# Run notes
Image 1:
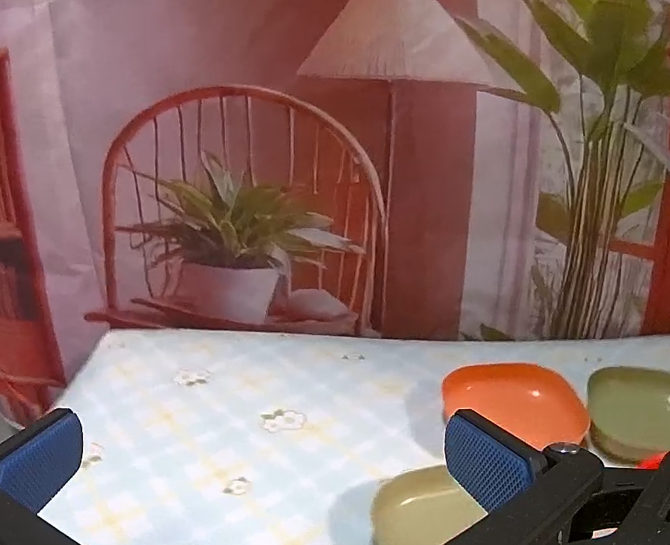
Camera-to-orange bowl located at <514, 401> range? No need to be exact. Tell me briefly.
About 55 cm.
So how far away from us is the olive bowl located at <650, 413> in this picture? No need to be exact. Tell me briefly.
Depth: 51 cm.
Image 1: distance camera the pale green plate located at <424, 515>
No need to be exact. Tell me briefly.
Maybe 41 cm.
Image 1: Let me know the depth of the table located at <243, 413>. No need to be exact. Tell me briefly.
Maybe 54 cm.
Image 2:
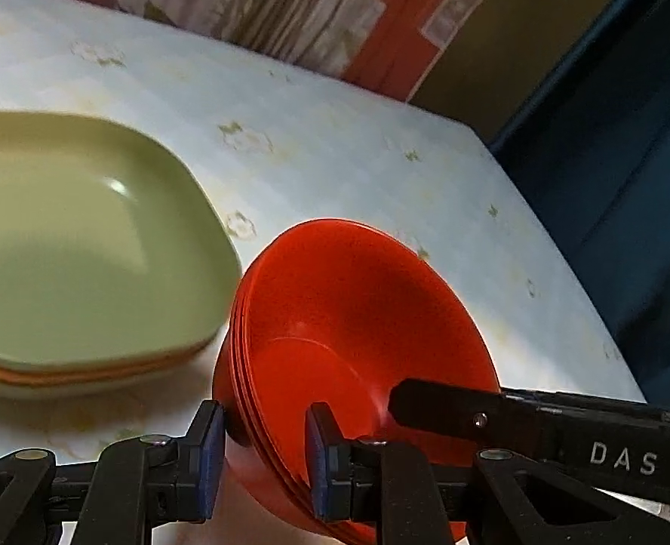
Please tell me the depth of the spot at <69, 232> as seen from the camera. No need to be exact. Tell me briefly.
That's 23 cm.
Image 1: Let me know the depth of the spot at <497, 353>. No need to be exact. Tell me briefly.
Close to 66 cm.
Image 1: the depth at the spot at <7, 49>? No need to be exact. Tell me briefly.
The camera is 65 cm from the spot at <7, 49>.
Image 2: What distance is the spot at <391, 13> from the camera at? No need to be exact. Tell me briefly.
It's about 58 cm away.
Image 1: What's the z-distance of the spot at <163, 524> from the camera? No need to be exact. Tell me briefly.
The depth is 41 cm.
